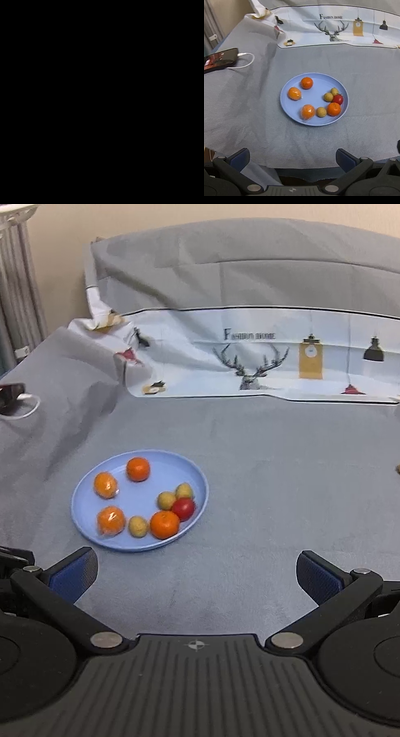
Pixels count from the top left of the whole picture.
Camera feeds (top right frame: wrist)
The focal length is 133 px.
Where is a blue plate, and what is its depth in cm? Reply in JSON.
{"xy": [290, 109], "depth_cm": 36.9}
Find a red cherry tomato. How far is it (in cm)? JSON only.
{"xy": [338, 99], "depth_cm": 35.2}
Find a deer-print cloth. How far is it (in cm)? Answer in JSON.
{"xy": [342, 29], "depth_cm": 56.3}
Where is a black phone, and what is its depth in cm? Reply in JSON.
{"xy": [212, 63], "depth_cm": 27.6}
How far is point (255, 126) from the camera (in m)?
0.318
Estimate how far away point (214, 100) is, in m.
0.238
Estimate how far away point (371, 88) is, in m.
0.395
